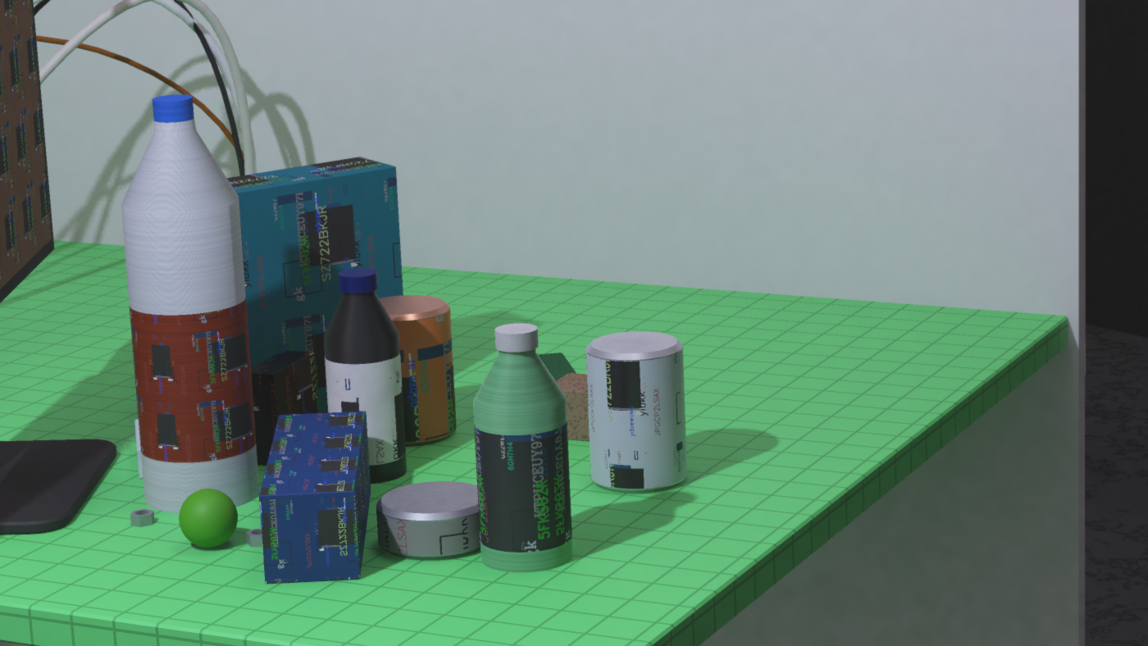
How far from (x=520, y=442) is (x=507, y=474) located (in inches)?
1.00

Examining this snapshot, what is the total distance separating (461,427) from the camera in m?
2.449

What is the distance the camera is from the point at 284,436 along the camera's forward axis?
2.209 m

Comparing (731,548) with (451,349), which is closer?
(731,548)

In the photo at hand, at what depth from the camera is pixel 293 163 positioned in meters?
3.061

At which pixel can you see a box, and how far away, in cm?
(316,498), 207.0 cm

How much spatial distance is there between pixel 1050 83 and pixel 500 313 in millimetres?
559

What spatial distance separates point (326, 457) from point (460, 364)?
0.503 metres

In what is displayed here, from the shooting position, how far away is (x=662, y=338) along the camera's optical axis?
7.431ft

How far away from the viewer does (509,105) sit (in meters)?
2.931

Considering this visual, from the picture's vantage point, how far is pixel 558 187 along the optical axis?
9.607 ft

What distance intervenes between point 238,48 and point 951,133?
0.773 m

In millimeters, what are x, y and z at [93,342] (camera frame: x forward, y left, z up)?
(2777, 449, -18)

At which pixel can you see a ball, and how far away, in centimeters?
(208, 517), 214.7 centimeters

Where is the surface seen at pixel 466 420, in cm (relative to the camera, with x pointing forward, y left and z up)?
(246.9, 8.9, -8.1)

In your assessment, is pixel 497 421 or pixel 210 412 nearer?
pixel 497 421

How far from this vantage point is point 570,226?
2.933 m

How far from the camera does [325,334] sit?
229.9cm
